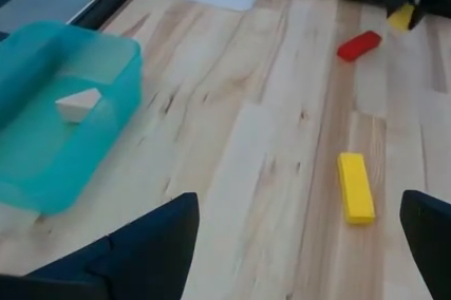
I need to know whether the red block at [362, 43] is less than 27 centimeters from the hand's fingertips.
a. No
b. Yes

a

